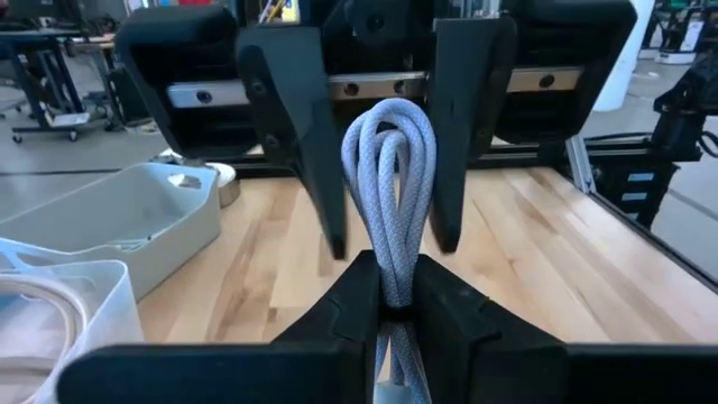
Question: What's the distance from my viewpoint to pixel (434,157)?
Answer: about 104 mm

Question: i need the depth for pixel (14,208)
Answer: about 2439 mm

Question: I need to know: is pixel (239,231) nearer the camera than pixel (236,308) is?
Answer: no

